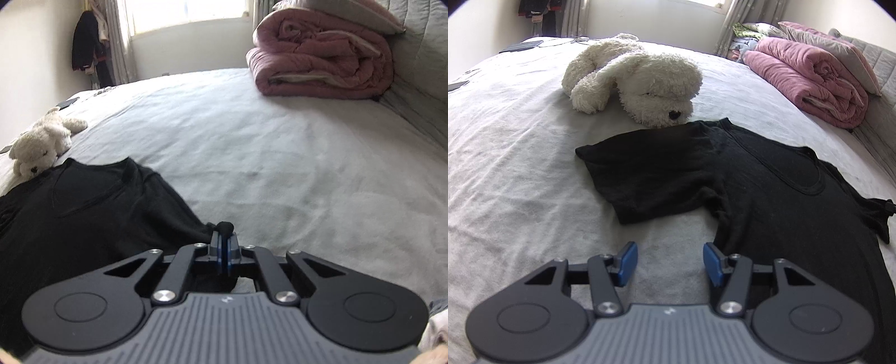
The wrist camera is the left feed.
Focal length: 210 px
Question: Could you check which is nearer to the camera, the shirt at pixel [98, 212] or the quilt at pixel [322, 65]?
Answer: shirt

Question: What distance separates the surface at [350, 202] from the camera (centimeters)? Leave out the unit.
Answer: 22.3

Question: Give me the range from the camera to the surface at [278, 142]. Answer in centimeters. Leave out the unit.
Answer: 34.5

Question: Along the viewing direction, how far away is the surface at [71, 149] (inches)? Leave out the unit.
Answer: 17.2

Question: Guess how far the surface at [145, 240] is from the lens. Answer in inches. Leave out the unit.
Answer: 8.0

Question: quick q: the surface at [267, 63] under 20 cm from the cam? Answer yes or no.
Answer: no

